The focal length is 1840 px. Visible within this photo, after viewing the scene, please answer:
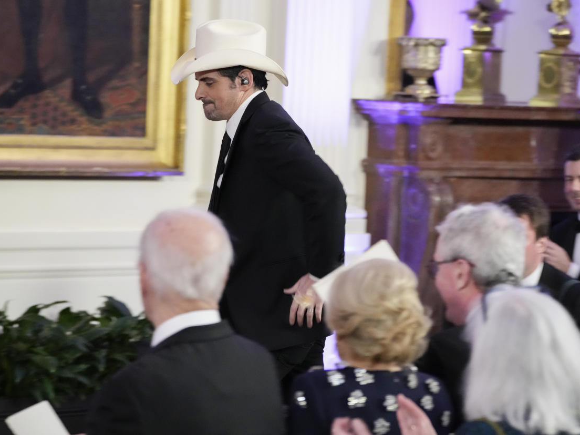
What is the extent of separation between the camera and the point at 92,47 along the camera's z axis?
10.2 m

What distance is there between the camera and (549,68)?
12252 millimetres

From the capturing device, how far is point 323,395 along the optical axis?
425 centimetres

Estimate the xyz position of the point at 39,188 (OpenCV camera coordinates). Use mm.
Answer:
(-1389, -159, 10215)

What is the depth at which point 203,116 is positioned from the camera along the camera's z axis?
432 inches

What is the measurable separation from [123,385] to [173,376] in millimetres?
111

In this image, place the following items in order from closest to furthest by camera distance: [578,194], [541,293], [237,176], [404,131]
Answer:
[541,293] < [237,176] < [578,194] < [404,131]

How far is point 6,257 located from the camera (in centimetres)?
1012

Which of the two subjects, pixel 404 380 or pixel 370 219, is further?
pixel 370 219

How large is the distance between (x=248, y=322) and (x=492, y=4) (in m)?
5.69

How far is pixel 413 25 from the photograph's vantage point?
1251 cm

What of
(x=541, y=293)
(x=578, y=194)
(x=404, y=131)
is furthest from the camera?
(x=404, y=131)

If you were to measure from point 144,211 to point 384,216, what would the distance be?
163 cm

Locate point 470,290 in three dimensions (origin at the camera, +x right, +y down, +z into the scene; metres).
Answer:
(0.52, 0.21, 5.31)

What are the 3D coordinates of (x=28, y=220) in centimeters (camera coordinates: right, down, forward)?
(-145, 2, 1022)

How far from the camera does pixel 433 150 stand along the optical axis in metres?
11.2

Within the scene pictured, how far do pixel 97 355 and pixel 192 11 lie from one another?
133 inches

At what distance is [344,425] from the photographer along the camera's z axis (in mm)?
4136

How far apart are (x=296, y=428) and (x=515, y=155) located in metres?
7.74

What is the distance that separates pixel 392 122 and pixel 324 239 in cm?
484

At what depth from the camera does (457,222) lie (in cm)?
548

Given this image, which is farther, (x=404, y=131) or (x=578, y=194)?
(x=404, y=131)

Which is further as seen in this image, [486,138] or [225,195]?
[486,138]
